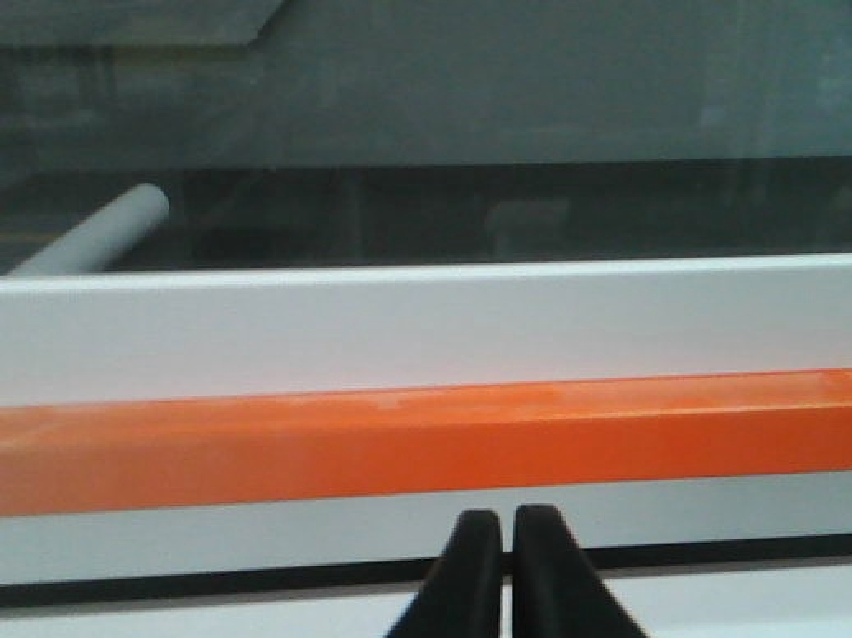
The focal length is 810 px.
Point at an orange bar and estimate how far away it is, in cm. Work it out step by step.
Position in the image: (119, 456)
Endpoints: (523, 385), (528, 486)
Span in pixels = sqrt((528 - 523)**2 + (486 - 385)**2) = 101 px
True span ~ 3.0 cm
Distance = focal length * true span / span in pixels = 810 * 3.0 / 101 = 24.1 cm
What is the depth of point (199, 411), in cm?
23.9
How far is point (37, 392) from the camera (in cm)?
24.1
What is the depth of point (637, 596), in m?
0.271
